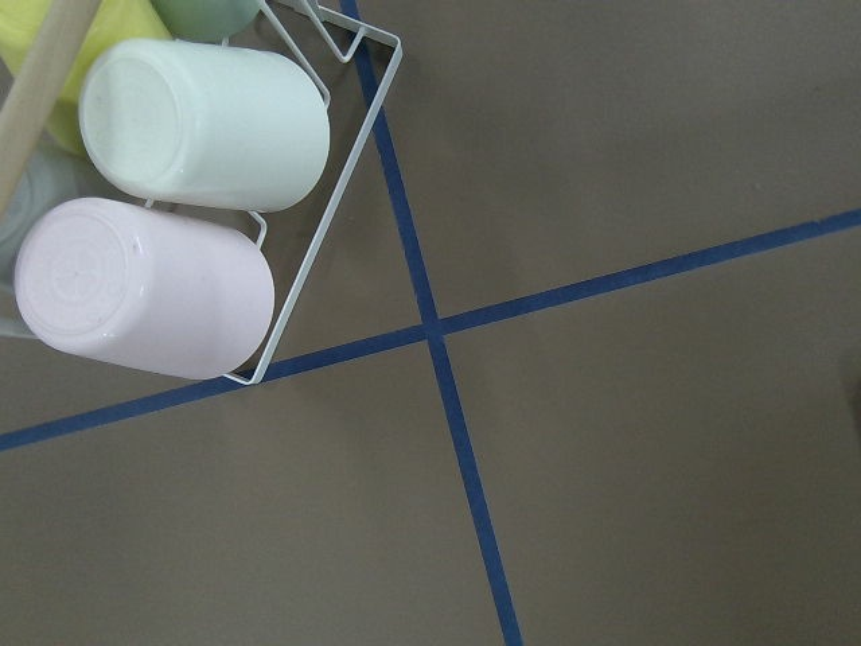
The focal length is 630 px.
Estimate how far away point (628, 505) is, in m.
0.359
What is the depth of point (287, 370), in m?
0.378
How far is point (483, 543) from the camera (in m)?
0.363
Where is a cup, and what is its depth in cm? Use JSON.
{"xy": [198, 124], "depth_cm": 23.1}
